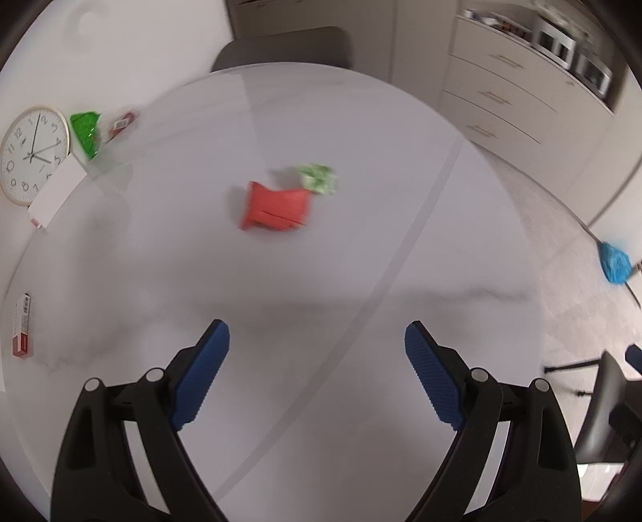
### Which is at less depth: the white table at x=361, y=141 or the green-white wrapper at x=318, y=180?
The green-white wrapper

### how far away is the red wrapper at x=276, y=207 from the camera in this shot
Report lengths in centimetres.
24.4 cm

### Point x=372, y=390 and point x=359, y=250: which is further from the camera?
Point x=359, y=250

### Depth ordering question: point x=325, y=272 in front of point x=372, y=190 relative to the camera?
Yes

